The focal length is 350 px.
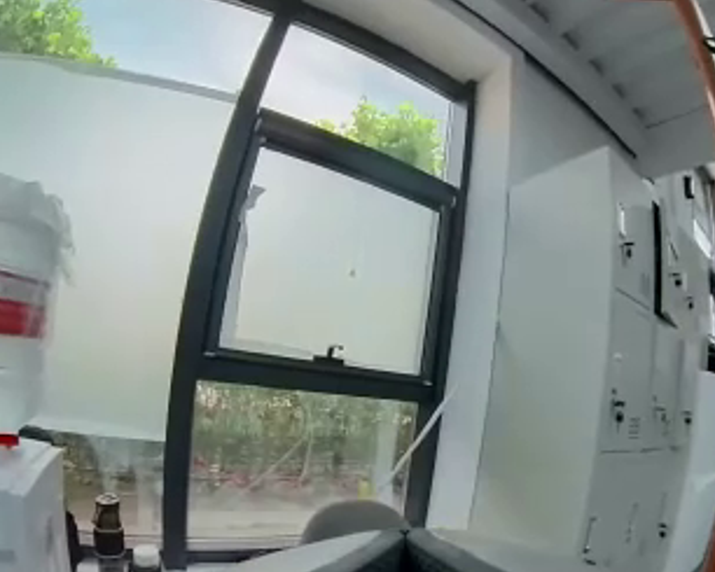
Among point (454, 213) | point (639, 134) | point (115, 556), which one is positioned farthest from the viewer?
point (639, 134)

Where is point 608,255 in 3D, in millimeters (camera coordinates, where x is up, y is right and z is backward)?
(106, 652, -808)

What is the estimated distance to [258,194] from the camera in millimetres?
1210

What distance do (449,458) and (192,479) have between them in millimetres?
899

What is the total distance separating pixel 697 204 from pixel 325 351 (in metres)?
5.016

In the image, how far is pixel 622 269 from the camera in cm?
82.1

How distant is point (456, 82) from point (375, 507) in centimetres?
186.4

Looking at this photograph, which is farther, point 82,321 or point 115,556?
point 82,321

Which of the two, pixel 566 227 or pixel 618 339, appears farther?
pixel 566 227

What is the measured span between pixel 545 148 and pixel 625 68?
86.5 centimetres

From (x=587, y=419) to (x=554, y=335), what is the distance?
10.24 inches

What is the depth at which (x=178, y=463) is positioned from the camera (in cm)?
90.6

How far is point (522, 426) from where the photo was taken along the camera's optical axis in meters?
0.910

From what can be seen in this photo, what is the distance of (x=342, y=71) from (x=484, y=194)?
79.0cm

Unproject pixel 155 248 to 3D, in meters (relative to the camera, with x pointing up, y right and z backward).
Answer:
(0.134, -0.632, -1.068)

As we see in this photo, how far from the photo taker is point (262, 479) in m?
1.067

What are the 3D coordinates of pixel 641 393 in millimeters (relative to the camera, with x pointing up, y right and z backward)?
(-281, 824, -801)

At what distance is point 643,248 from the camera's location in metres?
0.901

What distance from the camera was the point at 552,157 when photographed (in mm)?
1433

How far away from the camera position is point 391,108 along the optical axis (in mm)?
1515

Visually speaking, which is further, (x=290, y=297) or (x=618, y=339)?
(x=290, y=297)

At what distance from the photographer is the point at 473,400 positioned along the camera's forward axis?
1131 mm

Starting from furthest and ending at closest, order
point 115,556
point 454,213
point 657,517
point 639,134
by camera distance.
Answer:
point 639,134, point 454,213, point 657,517, point 115,556
